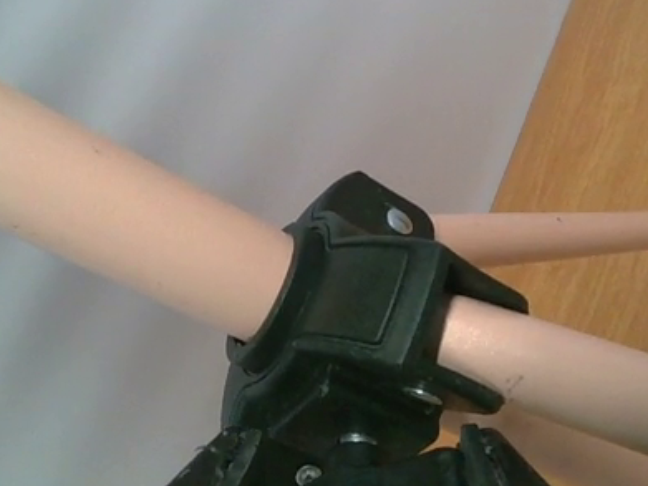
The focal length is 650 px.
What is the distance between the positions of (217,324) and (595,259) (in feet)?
1.344

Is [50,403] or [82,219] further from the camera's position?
[50,403]

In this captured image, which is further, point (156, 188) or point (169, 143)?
point (169, 143)

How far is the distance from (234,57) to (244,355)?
18.39 inches

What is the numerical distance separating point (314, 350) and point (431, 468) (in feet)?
0.073

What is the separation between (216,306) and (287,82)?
473mm

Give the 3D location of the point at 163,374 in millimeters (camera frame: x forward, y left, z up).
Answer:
(504, 123, -100)

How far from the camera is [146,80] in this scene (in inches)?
19.96

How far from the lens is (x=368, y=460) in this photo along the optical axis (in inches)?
3.61

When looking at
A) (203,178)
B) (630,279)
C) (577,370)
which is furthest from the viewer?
(203,178)

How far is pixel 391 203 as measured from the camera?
0.415 feet

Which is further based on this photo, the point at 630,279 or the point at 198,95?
the point at 198,95

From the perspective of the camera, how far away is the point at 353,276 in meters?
0.093

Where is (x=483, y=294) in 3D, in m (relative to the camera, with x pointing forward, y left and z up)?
(0.089, -0.022, -0.007)

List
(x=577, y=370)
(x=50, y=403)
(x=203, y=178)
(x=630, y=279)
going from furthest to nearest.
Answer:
1. (x=203, y=178)
2. (x=50, y=403)
3. (x=630, y=279)
4. (x=577, y=370)

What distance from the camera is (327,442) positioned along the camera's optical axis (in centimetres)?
9.6

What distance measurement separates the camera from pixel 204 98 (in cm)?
52.2

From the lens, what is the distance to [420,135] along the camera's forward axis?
59.2cm

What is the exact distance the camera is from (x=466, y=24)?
0.614m

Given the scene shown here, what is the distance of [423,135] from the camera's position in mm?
593

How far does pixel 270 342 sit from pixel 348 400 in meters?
0.015

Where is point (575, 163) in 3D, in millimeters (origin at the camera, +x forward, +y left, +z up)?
(525, -208, 66)
